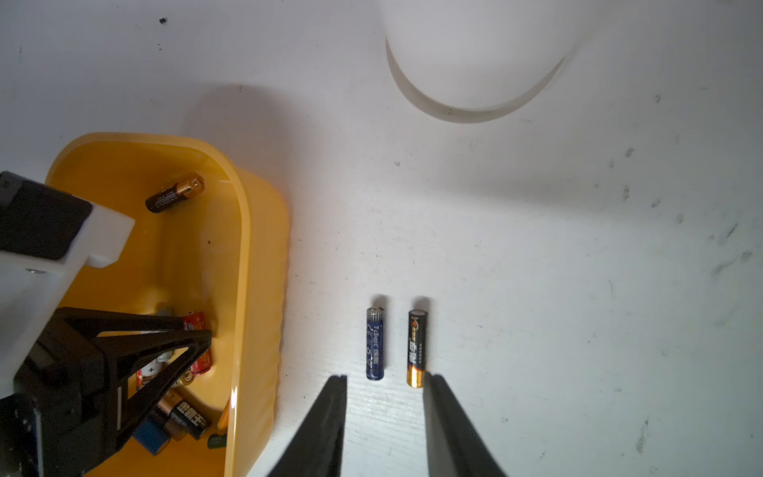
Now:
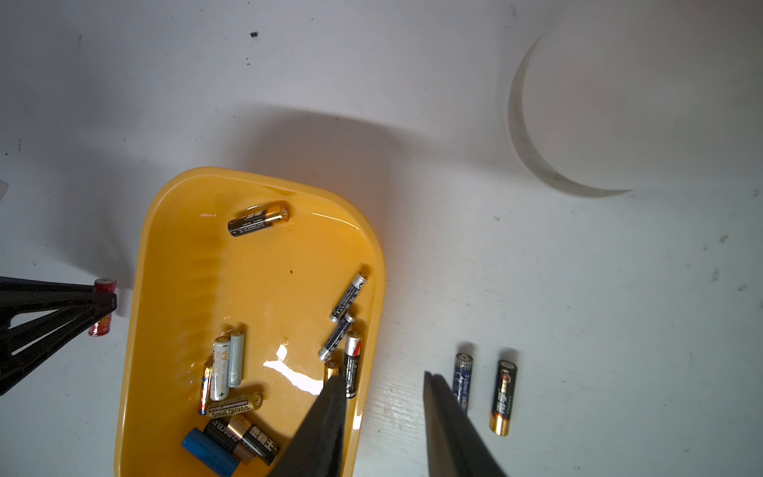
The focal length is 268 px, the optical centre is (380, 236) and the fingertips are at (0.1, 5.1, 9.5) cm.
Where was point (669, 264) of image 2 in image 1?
[576, 187]
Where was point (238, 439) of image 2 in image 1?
[168, 415]
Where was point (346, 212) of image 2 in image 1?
[216, 160]
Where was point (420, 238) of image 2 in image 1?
[325, 194]
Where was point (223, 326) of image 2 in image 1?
[153, 304]
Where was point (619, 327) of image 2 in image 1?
[532, 262]
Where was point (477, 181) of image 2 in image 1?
[374, 129]
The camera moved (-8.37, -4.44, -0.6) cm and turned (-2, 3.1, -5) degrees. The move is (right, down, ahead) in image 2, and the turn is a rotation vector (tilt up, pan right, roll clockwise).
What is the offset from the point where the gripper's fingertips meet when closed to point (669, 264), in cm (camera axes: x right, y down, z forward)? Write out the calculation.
Match in image 1: (576, 187)
Lens distortion: small
Without the rotation = (576, 187) rotated by (2, -3.1, 5) degrees = (559, 195)
Parallax in x = 559 − 669 = -110 px
Pixels from centre = 559 − 380 = 179 px
Depth = (focal length × move right − pixels from centre × move ahead) ÷ parallax = (268 × (-8.37) − 179 × (-0.6)) ÷ (-110) = (-2243.16 − (-107.4)) ÷ (-110) = -2135.76 ÷ (-110) = 19.4 cm
Right of the camera = (x − centre x) × depth ÷ focal length = (669 − 380) × 19.4 ÷ 268 = 20.9 cm
Down from the camera = (y − centre y) × depth ÷ focal length = (264 − 236) × 19.4 ÷ 268 = 2.0 cm
Offset = (right, down, depth) − fingertips = (20.9, 2.0, 19.4) − (0.1, 5.1, 9.5) = (20.8, -3.1, 9.9) cm
Between the fingers? no
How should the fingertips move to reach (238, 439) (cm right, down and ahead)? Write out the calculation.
Match in image 1: (168, 415)
Lens distortion: small
Without the rotation = (168, 415) rotated by (2, -3.1, 5) degrees = (133, 390)
Parallax in x = 133 − 238 = -105 px
Pixels from centre = 133 − 380 = -247 px
Depth = (focal length × move right − pixels from centre × move ahead) ÷ parallax = (268 × (-8.37) − (-247) × (-0.6)) ÷ (-105) = (-2243.16 − 148.2) ÷ (-105) = -2391.36 ÷ (-105) = 22.8 cm
Right of the camera ≈ -12.1 cm
Down from the camera ≈ 16.1 cm
Offset = (right, down, depth) − fingertips = (-12.1, 16.1, 22.8) − (0.1, 5.1, 9.5) = (-12.2, 11.0, 13.3) cm
Between the fingers? no
